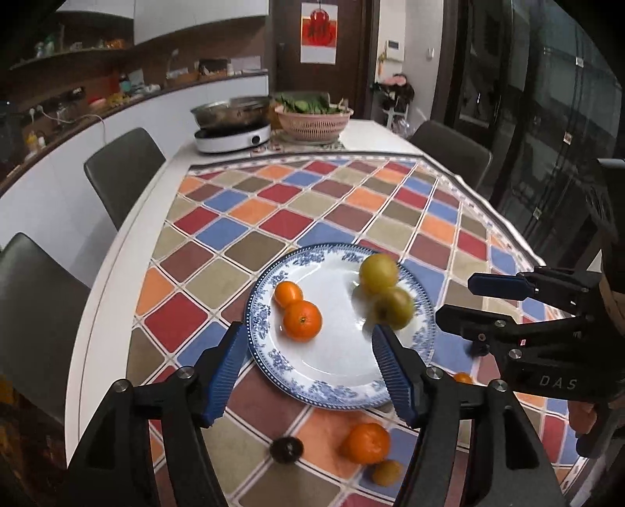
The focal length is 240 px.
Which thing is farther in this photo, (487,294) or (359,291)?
(359,291)

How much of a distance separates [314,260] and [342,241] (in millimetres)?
66

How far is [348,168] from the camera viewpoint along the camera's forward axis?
0.55 m

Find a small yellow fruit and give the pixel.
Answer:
(386, 471)

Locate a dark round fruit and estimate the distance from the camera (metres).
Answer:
(287,448), 0.152 metres

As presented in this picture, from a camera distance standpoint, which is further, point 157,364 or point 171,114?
point 171,114

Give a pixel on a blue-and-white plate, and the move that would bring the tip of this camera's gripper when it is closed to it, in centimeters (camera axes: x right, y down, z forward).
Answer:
[332, 390], offset (2.1, 8.1, 7.1)

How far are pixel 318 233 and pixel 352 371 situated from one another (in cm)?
21.8

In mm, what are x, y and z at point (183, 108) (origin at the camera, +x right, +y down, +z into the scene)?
(-939, -1164, 1313)

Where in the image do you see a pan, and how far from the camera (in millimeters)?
(233, 114), 543 millimeters

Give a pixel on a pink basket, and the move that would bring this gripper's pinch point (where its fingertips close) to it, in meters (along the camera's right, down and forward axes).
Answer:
[312, 123], offset (0.008, -0.432, 0.457)

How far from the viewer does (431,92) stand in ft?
4.43

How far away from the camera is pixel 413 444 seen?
0.17 meters

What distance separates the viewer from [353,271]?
312 mm

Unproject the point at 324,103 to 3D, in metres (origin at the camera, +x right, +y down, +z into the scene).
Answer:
(0.050, -0.559, 0.693)

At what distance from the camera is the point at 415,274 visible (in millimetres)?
316

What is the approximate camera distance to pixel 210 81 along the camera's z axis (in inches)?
48.89

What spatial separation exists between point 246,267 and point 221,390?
0.25 m

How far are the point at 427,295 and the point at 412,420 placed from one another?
0.781ft

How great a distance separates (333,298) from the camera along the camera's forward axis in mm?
283

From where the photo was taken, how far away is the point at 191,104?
1321 millimetres

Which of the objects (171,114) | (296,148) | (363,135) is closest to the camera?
(296,148)
